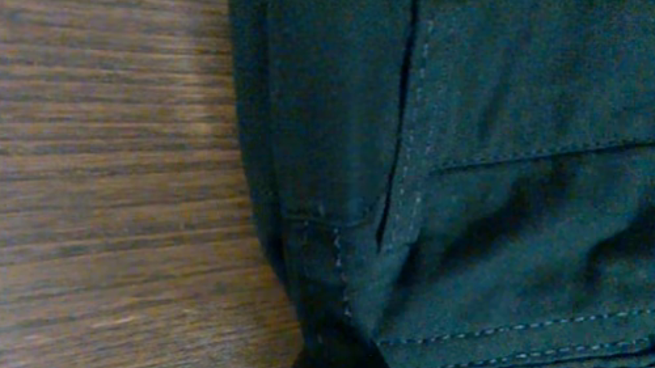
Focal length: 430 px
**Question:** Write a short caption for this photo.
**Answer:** Dark stitched fabric resting on a wooden surface.

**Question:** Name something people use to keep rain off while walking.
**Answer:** People often use an umbrella to keep the rain off.

**Question:** Would you say point (239, 155) or the black garment seen at (552, 163) is farther from the camera?
**Answer:** That's the black garment seen at (552, 163).

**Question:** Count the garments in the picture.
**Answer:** There is one garment.

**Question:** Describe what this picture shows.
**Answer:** A dark piece of clothing with visible stitched seams lies on a brown wood-grain surface.

**Question:** How far is point (207, 254) from me, looking through this camera?
**Answer:** I'd estimate 8.9 cm.

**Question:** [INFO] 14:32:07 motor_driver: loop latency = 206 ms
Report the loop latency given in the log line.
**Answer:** The loop latency is 206 ms.

**Question:** In this picture, how far from the camera is point (167, 330)?
**Answer:** I'd say 8.7 cm.

**Question:** Give me the difference in range between point (546, 151) and point (180, 55), the first being farther.
**Answer:** 4.3 cm behind.

